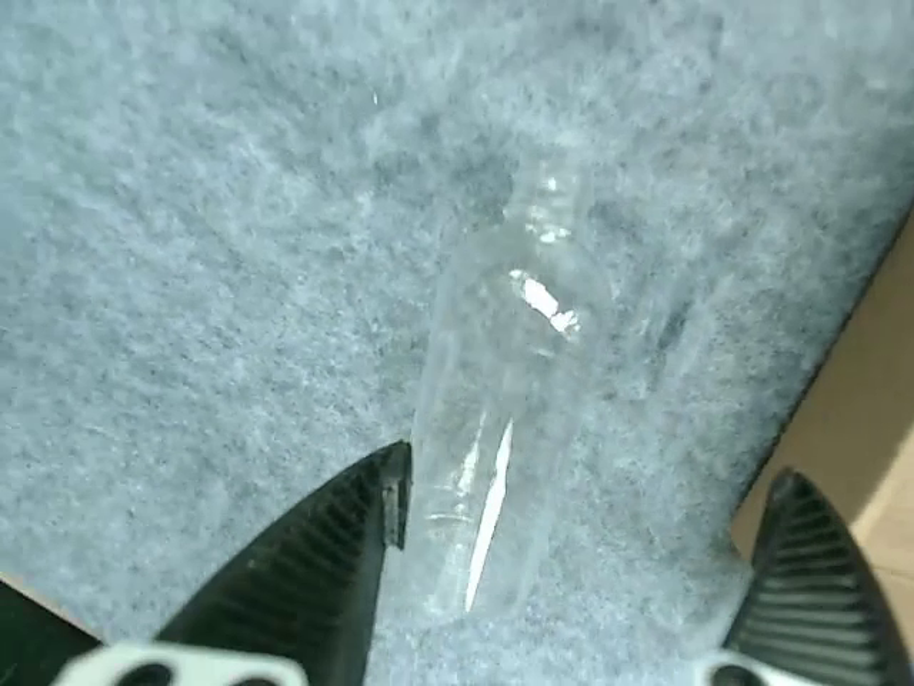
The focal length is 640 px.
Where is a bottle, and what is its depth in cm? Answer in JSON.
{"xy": [516, 325], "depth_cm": 17.0}
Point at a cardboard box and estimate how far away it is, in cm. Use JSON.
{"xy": [849, 436], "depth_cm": 16.0}
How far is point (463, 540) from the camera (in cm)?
20.0
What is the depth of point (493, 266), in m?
0.171
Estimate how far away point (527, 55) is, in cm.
15.2
